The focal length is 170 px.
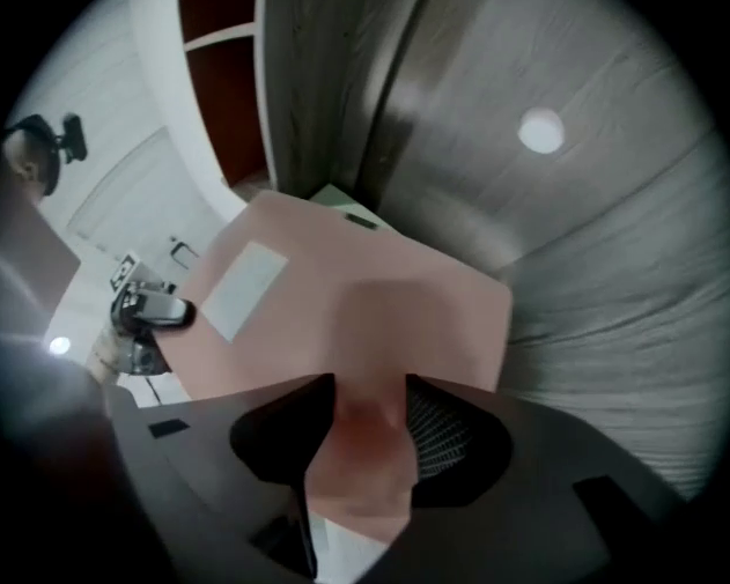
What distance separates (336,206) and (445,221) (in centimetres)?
18.0

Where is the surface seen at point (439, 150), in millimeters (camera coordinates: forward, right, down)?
(172, 93, -176)

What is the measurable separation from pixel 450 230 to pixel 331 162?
231mm

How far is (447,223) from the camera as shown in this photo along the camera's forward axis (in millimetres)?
252

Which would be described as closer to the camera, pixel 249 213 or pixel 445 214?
pixel 249 213

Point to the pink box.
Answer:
(353,307)

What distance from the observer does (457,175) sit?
18.4cm

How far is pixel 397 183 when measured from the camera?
0.246 meters

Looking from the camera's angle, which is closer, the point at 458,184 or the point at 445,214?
the point at 458,184

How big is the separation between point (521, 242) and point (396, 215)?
0.682ft

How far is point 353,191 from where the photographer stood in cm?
29.6

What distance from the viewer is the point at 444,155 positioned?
17.3 centimetres

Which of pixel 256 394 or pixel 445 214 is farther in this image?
pixel 445 214

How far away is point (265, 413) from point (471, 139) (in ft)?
0.915

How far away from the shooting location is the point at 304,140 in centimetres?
17.4

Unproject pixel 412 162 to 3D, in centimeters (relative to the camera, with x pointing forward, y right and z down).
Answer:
(20.5, 6.6, -18.0)

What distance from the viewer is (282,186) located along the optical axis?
0.680 ft

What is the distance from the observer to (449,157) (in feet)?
0.565
